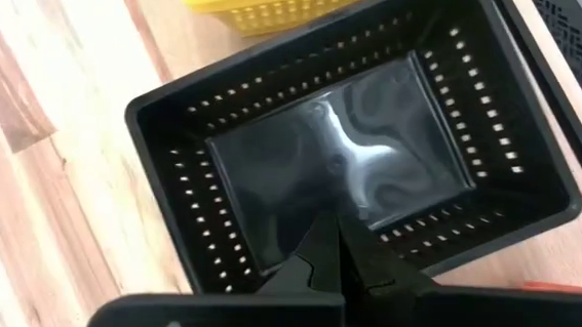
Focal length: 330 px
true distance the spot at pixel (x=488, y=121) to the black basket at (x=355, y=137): 7 centimetres
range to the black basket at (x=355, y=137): 21 centimetres
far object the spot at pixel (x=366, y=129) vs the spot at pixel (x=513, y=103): the spot at pixel (x=366, y=129)
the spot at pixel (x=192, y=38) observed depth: 25 centimetres
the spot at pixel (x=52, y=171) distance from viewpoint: 26 centimetres
